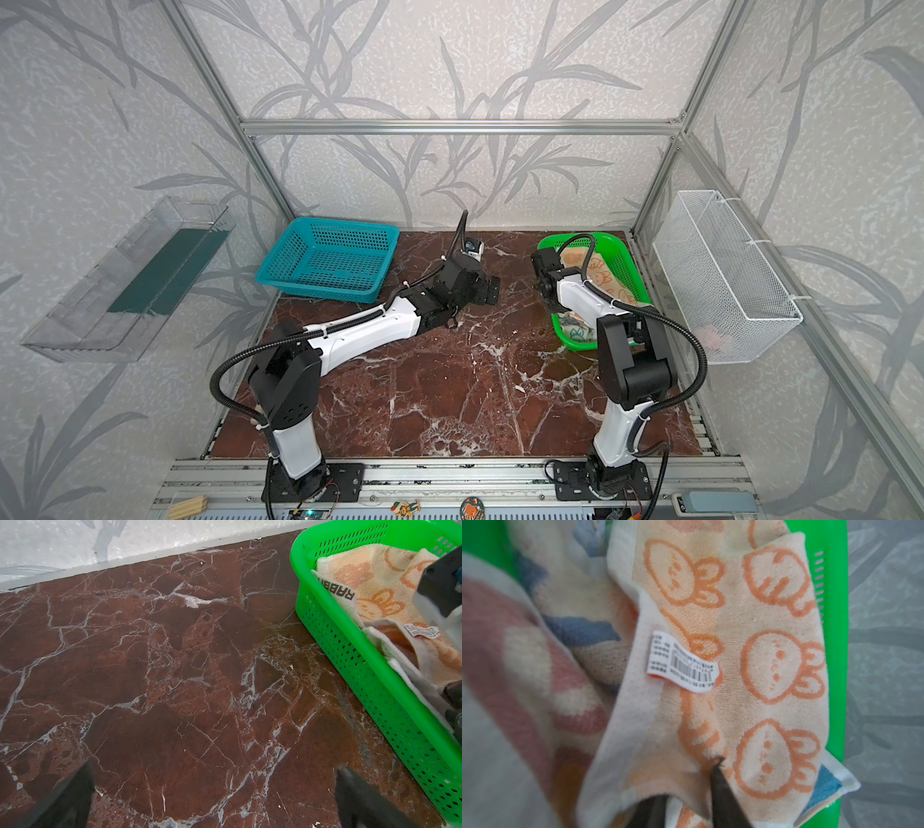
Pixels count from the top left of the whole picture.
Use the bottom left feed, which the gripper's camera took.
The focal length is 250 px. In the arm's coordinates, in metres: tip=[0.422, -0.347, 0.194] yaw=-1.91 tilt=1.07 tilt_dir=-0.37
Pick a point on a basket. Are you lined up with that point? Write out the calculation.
Basket: pixel (359, 650)
Going straight down, the gripper lands at: (199, 809)
Error right in the image ≈ 0.146 m
Error up in the image ≈ 0.115 m
Image right, in the arm's axes = (cos(yaw), sin(yaw)) = (cos(-1.91), sin(-1.91)) = (-0.333, -0.943)
Image up, in the arm's axes = (-sin(yaw), cos(yaw)) = (0.943, -0.333)
Move = error right × image right + error up × image up = 0.146 × (-0.333, -0.943) + 0.115 × (0.943, -0.333) = (0.060, -0.176) m
Goal = tip + move = (0.422, -0.347) + (0.060, -0.176) = (0.482, -0.523) m
Distance to move = √(0.060² + (-0.176)²) = 0.186 m
Lined up (within 0.02 m)? 0.186 ≥ 0.02, so no
